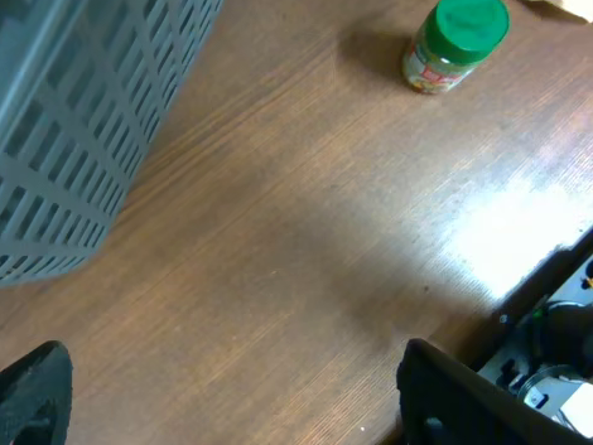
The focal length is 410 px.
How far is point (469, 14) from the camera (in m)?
0.358
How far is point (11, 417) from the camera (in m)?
0.070
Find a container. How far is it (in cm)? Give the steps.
Location: (467, 24)
Edges: (427, 18), (481, 62)
Span in pixels = √((481 − 427)² + (62 − 18)²) = 70 px
Actual span ≈ 6.2 cm
Distance = focal length × actual span / span in pixels = 410 × 6.2 / 70 = 36.3 cm
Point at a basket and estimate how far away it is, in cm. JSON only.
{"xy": [13, 86], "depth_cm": 13.5}
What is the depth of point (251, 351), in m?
0.389
